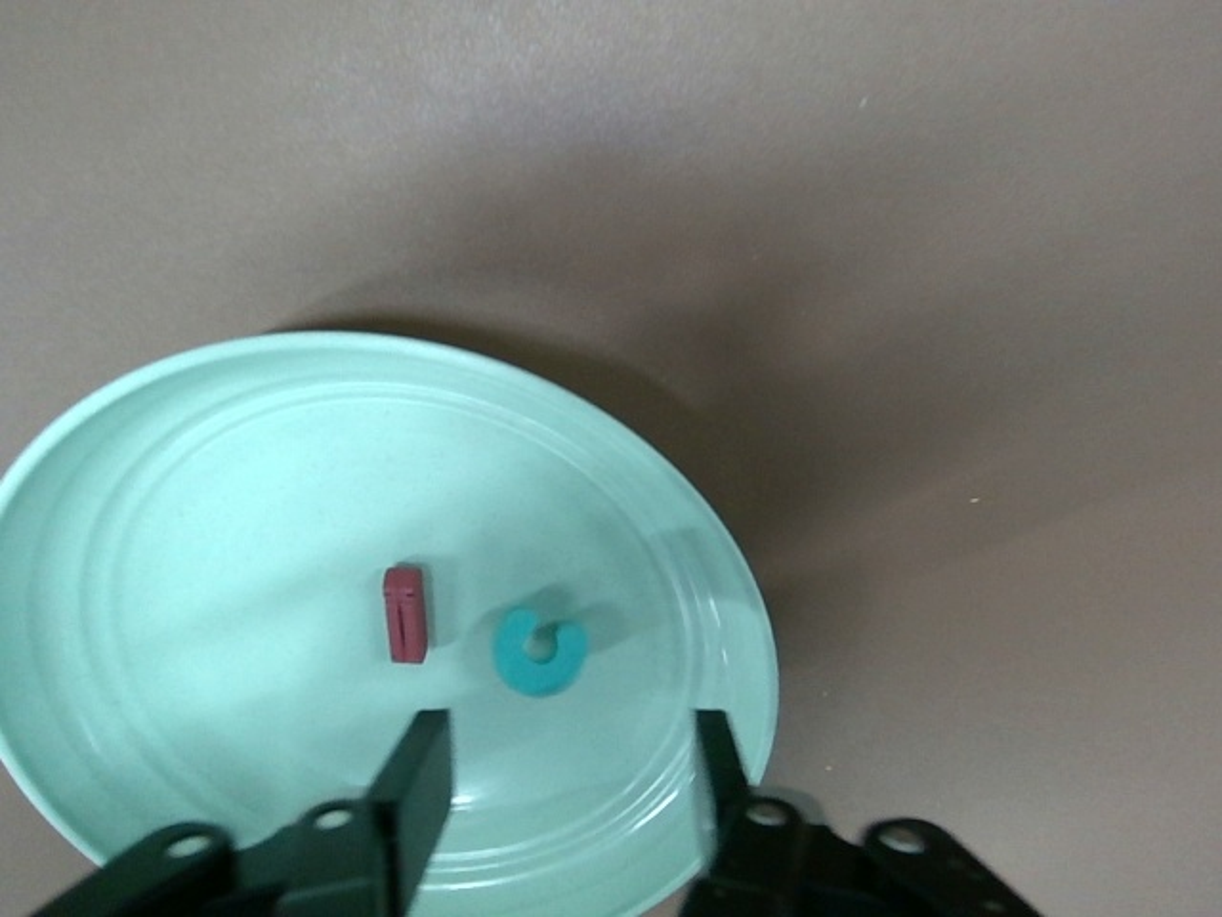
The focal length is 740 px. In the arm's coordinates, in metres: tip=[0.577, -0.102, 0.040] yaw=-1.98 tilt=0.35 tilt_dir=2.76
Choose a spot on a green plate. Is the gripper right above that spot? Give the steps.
Green plate: at (205, 524)
Spot straight below the gripper: (575, 651)
Gap right in the picture: about -0.093 m
Gap up in the picture: about 0.035 m
Picture right, in the arm's axes = (cos(yaw), sin(yaw)) = (cos(-1.98), sin(-1.98)) = (-0.398, -0.917)
Picture up, in the arm's axes = (-sin(yaw), cos(yaw)) = (0.917, -0.398)
Move = gap right * picture right + gap up * picture up = -0.093 * (-0.398, -0.917) + 0.035 * (0.917, -0.398) = (0.069, 0.071) m
Goal = tip + move = (0.577, -0.102) + (0.069, 0.071) = (0.646, -0.031) m
Length of the move = sqrt(0.069^2 + 0.071^2) = 0.099 m
Lined up (within 0.02 m)? 0.099 >= 0.02, so no
